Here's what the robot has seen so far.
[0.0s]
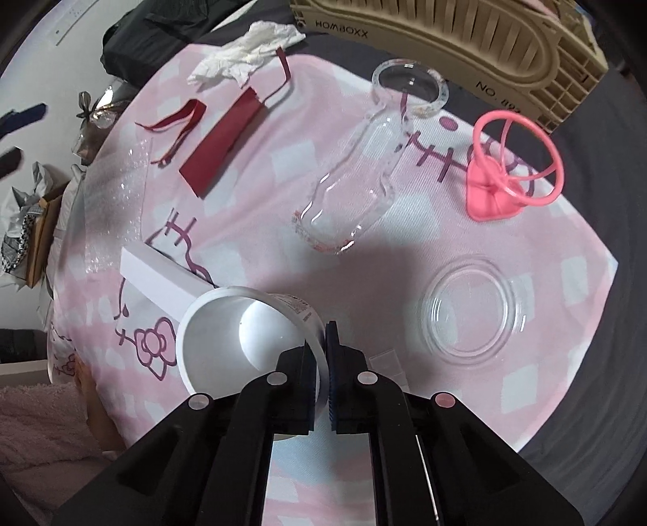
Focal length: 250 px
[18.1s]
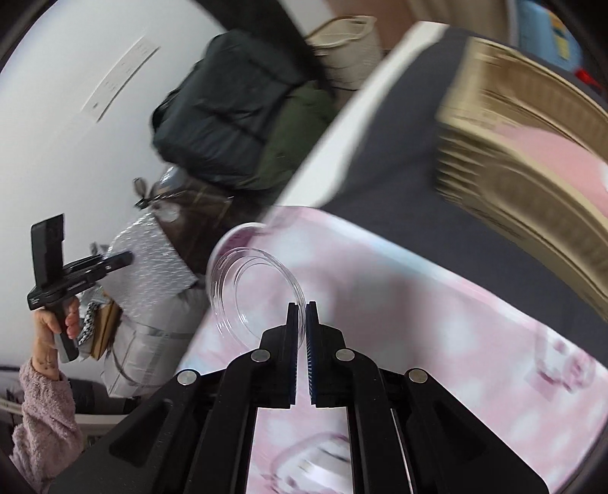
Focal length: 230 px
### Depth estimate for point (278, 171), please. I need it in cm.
76 cm

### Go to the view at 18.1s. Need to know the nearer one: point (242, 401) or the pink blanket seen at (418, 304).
point (242, 401)

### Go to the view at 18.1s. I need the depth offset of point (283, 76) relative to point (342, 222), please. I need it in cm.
40 cm

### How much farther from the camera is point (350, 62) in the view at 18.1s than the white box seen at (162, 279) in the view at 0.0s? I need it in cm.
62 cm

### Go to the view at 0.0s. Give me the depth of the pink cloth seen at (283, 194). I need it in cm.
17 cm

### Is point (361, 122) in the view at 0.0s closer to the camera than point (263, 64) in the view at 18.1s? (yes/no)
yes

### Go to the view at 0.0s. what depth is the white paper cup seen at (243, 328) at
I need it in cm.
13 cm

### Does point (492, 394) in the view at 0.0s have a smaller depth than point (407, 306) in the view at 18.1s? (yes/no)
yes

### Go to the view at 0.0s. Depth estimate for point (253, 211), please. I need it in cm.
18 cm

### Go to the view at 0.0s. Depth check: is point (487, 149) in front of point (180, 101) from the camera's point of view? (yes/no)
yes

